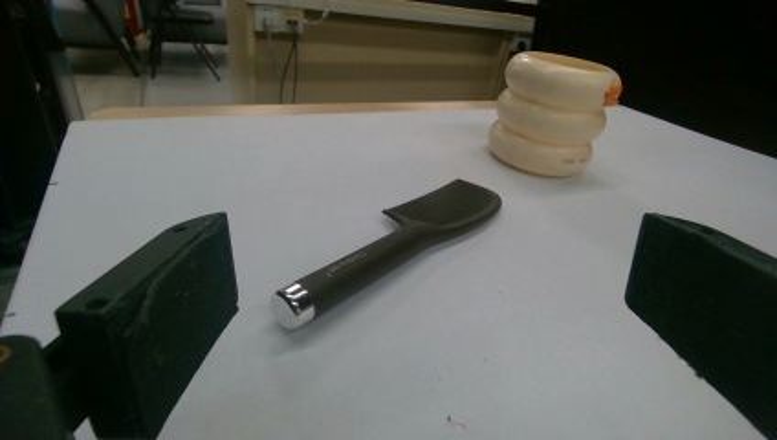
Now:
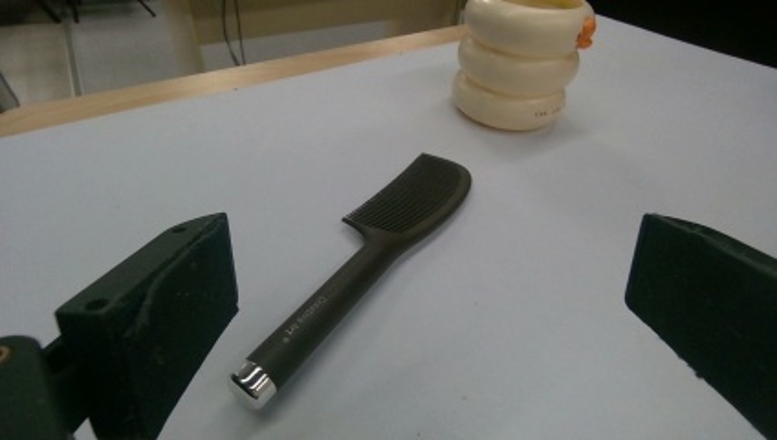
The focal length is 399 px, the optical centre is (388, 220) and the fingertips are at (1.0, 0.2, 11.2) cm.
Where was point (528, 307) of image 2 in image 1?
[548, 302]
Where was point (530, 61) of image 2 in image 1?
[562, 112]
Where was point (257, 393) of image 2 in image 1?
[299, 310]
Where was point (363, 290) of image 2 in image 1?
[398, 260]
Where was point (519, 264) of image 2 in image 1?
[542, 271]
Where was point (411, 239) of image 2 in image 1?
[444, 232]
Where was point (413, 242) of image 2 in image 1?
[445, 238]
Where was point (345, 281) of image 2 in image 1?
[383, 247]
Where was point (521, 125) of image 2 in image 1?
[550, 170]
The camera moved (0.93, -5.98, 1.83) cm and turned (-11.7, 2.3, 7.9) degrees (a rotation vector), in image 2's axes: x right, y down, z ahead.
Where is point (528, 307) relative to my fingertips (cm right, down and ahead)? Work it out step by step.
Match in image 1: (548, 302)
Lens distortion: small
Corrected for the turn = (548, 302) rotated by (11.7, -2.3, -7.9) degrees = (531, 198)
Disparity in y = 198 − 307 = -109 px
Pixels from centre = 198 − 220 = -22 px
Depth = (focal length × move down − pixels from centre × move ahead) / disparity = (399 × (-5.98) − (-22) × 1.83) / (-109) = (-2386.02 − (-40.26)) / (-109) = -2345.76 / (-109) = 21.5 cm
Right of the camera = (x − centre x) × depth / focal length = (528 − 388) × 21.5 / 399 = 7.5 cm
Down from the camera = (y − centre y) × depth / focal length = (307 − 220) × 21.5 / 399 = 4.7 cm
Offset = (right, down, depth) − fingertips = (7.5, 4.7, 21.5) − (1.0, 0.2, 11.2) = (6.5, 4.5, 10.3) cm
Between the fingers? no
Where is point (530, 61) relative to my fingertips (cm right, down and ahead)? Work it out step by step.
Match in image 1: (562, 112)
Lens distortion: small
Corrected for the turn = (562, 112) rotated by (11.7, -2.3, -7.9) degrees = (534, -3)
Disparity in y = -3 − 61 = -64 px
Pixels from centre = -3 − 220 = -223 px
Depth = (focal length × move down − pixels from centre × move ahead) / disparity = (399 × (-5.98) − (-223) × 1.83) / (-64) = (-2386.02 − (-408.09)) / (-64) = -1977.93 / (-64) = 30.9 cm
Right of the camera = (x − centre x) × depth / focal length = (530 − 388) × 30.9 / 399 = 11.0 cm
Down from the camera = (y − centre y) × depth / focal length = (61 − 220) × 30.9 / 399 = -12.3 cm
Offset = (right, down, depth) − fingertips = (11.0, -12.3, 30.9) − (1.0, 0.2, 11.2) = (10.0, -12.5, 19.7) cm
Between the fingers? no
